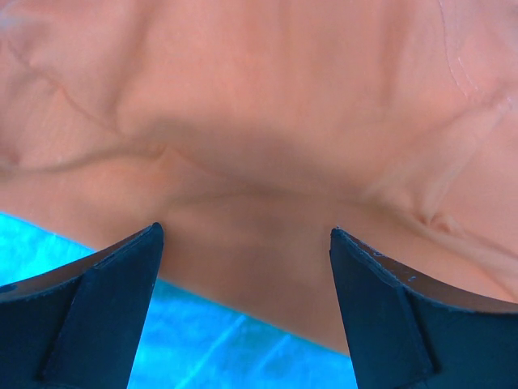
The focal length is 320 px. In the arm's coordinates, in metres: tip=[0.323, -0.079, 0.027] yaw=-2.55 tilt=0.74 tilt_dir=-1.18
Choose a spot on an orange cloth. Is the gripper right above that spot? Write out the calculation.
Orange cloth: at (252, 126)
Where the gripper would land: (240, 225)
Gap right in the picture ≈ 0.006 m
Gap up in the picture ≈ 0.050 m
Picture right, in the arm's axes = (cos(yaw), sin(yaw)) = (cos(-2.55), sin(-2.55)) = (-0.830, -0.558)
Picture up, in the arm's axes = (-sin(yaw), cos(yaw)) = (0.558, -0.830)
Move = gap right × picture right + gap up × picture up = 0.006 × (-0.830, -0.558) + 0.050 × (0.558, -0.830) = (0.023, -0.045) m
Goal = tip + move = (0.323, -0.079) + (0.023, -0.045) = (0.346, -0.124) m
Length of the move = √(0.023² + (-0.045)²) = 0.051 m
Lined up (within 0.02 m)? 0.051 ≥ 0.02, so no
